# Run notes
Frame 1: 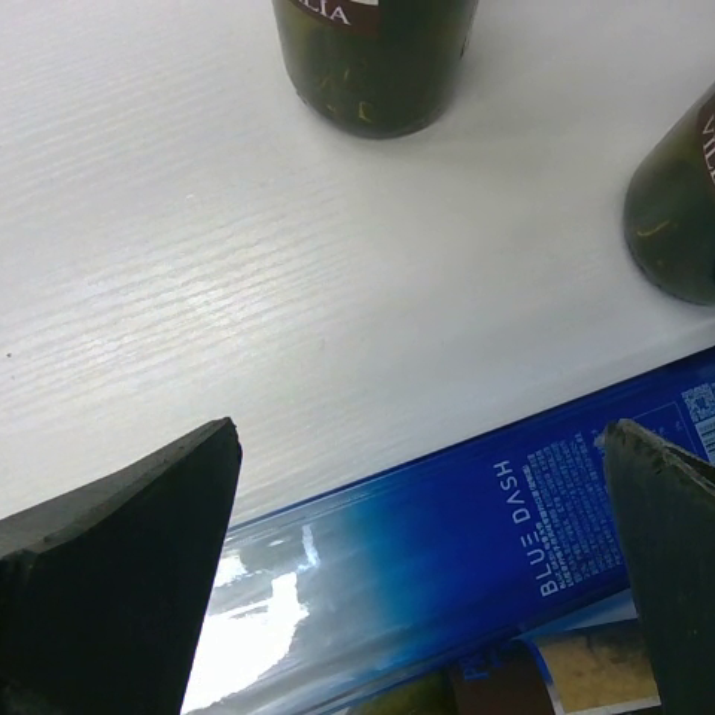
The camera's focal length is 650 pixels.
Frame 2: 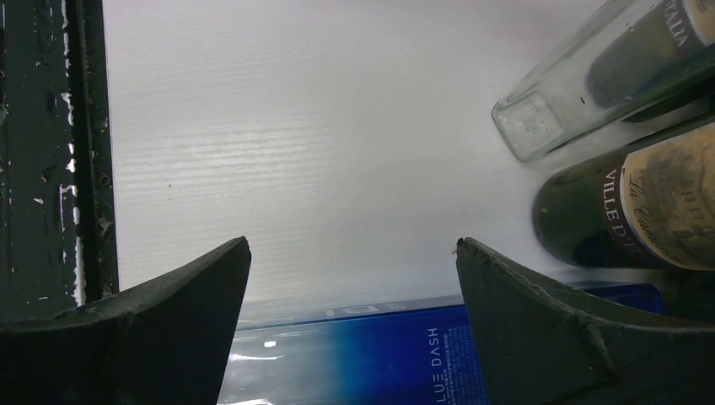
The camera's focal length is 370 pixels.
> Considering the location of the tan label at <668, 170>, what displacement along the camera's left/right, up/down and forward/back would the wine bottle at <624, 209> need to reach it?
0.2 cm right, 1.7 cm up, 2.4 cm back.
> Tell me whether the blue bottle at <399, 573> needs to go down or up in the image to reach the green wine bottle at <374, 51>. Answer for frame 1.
Up.
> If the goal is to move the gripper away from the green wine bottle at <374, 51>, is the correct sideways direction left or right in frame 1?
Right.
